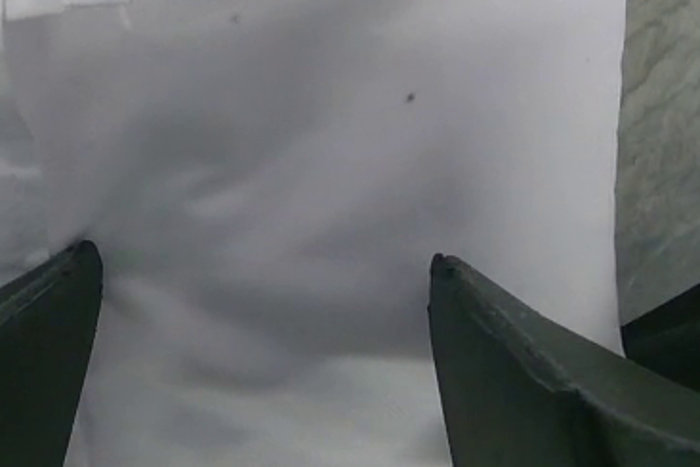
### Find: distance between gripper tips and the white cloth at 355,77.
4.5 cm.

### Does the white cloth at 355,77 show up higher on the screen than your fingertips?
Yes.

